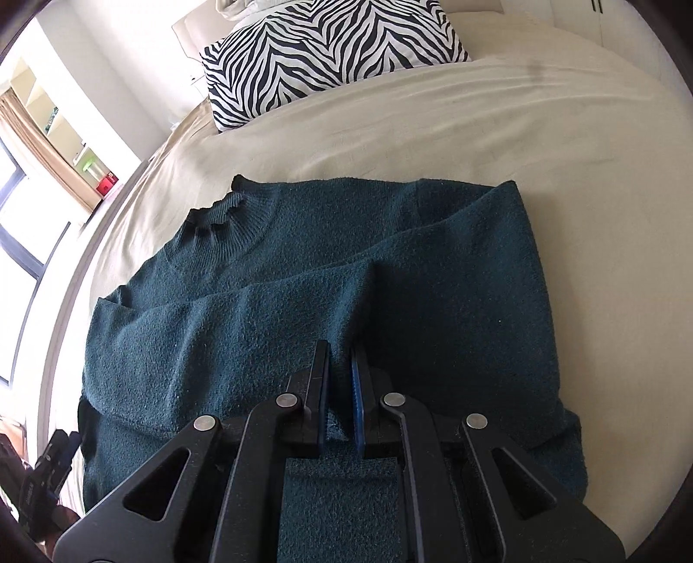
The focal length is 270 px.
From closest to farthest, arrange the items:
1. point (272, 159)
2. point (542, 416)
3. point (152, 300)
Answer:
1. point (542, 416)
2. point (152, 300)
3. point (272, 159)

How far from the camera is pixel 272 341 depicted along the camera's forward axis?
0.146 m

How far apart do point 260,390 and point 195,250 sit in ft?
0.594

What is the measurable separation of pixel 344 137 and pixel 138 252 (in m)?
0.361

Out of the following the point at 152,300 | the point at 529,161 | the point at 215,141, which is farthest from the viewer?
the point at 215,141

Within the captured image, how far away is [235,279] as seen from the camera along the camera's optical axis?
209 millimetres

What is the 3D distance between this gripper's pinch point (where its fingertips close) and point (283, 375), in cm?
3.5

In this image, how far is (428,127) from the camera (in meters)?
0.239

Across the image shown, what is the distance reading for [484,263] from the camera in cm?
14.1

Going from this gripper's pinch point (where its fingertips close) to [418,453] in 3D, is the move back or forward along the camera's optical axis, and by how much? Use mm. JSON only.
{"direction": "back", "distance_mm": 75}

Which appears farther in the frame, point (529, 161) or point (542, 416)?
point (529, 161)

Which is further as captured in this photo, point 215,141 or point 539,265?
point 215,141

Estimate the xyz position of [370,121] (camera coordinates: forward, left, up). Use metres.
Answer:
(0.284, -0.033, 0.198)

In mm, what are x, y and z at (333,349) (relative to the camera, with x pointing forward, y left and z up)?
(121, 5, -30)

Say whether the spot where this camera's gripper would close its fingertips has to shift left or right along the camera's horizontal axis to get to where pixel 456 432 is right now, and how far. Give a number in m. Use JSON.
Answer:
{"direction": "right", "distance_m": 0.032}

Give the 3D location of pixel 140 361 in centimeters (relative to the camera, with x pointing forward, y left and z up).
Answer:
(19.2, 19.2, -7.3)

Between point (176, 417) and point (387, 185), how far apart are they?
23.3cm

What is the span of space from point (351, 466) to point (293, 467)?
1.25 inches

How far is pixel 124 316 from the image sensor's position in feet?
0.788

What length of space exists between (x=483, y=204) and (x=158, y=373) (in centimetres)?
27.9

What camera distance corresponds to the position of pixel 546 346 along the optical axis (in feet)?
0.339

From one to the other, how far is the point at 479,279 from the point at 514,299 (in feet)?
0.078

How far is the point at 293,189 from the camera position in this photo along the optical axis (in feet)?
0.736

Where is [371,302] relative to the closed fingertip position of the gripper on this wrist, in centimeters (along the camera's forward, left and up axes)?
(2.3, -1.5, 2.6)

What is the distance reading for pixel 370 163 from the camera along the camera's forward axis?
23.6cm

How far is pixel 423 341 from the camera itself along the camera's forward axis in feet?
0.447

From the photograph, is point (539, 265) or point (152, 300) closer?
point (539, 265)
